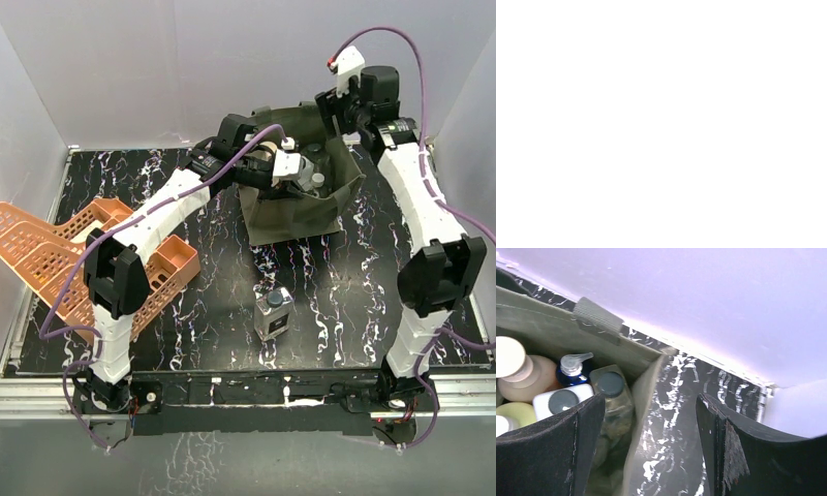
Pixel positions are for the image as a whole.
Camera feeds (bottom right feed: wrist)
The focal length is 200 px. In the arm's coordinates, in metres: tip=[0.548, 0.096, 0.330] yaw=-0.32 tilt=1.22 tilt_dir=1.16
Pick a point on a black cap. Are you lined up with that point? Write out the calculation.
Black cap: pixel (611, 389)
Spot straight below the gripper: (628, 417)
Error right in the picture ~ -0.025 m
Error up in the picture ~ 0.037 m
Picture right, in the arm's axes = (cos(yaw), sin(yaw)) = (cos(-0.32), sin(-0.32)) = (0.949, -0.315)
Picture up, in the arm's axes = (-sin(yaw), cos(yaw)) = (0.315, 0.949)
Move = error right * picture right + error up * picture up = -0.025 * (0.949, -0.315) + 0.037 * (0.315, 0.949) = (-0.012, 0.043) m
Target = tip + move = (0.548, 0.096) + (-0.012, 0.043) = (0.536, 0.139) m
Distance to move = sqrt((-0.012)**2 + 0.043**2) = 0.045 m
Lined up (within 0.02 m)? 0.045 >= 0.02, so no
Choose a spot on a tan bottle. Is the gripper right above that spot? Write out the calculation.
Tan bottle: pixel (528, 378)
Spot straight below the gripper: (628, 417)
Error right in the picture ~ -0.133 m
Error up in the picture ~ 0.049 m
Picture right, in the arm's axes = (cos(yaw), sin(yaw)) = (cos(-0.32), sin(-0.32)) = (0.949, -0.315)
Picture up, in the arm's axes = (-sin(yaw), cos(yaw)) = (0.315, 0.949)
Move = error right * picture right + error up * picture up = -0.133 * (0.949, -0.315) + 0.049 * (0.315, 0.949) = (-0.111, 0.088) m
Target = tip + move = (0.548, 0.096) + (-0.111, 0.088) = (0.437, 0.184) m
Distance to move = sqrt((-0.111)**2 + 0.088**2) = 0.142 m
Lined up (within 0.02 m)? 0.142 >= 0.02, so no
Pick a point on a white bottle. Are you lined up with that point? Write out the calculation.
White bottle: pixel (562, 401)
Spot straight below the gripper: (628, 417)
Error right in the picture ~ -0.083 m
Error up in the picture ~ 0.017 m
Picture right, in the arm's axes = (cos(yaw), sin(yaw)) = (cos(-0.32), sin(-0.32)) = (0.949, -0.315)
Picture up, in the arm's axes = (-sin(yaw), cos(yaw)) = (0.315, 0.949)
Move = error right * picture right + error up * picture up = -0.083 * (0.949, -0.315) + 0.017 * (0.315, 0.949) = (-0.073, 0.042) m
Target = tip + move = (0.548, 0.096) + (-0.073, 0.042) = (0.475, 0.138) m
Distance to move = sqrt((-0.073)**2 + 0.042**2) = 0.084 m
Lined up (within 0.02 m)? 0.084 >= 0.02, so no
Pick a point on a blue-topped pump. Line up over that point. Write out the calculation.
Blue-topped pump: pixel (574, 370)
Spot straight below the gripper: (628, 417)
Error right in the picture ~ -0.076 m
Error up in the picture ~ 0.062 m
Picture right, in the arm's axes = (cos(yaw), sin(yaw)) = (cos(-0.32), sin(-0.32)) = (0.949, -0.315)
Picture up, in the arm's axes = (-sin(yaw), cos(yaw)) = (0.315, 0.949)
Move = error right * picture right + error up * picture up = -0.076 * (0.949, -0.315) + 0.062 * (0.315, 0.949) = (-0.053, 0.083) m
Target = tip + move = (0.548, 0.096) + (-0.053, 0.083) = (0.495, 0.179) m
Distance to move = sqrt((-0.053)**2 + 0.083**2) = 0.098 m
Lined up before moving (within 0.02 m)? 0.098 >= 0.02, so no
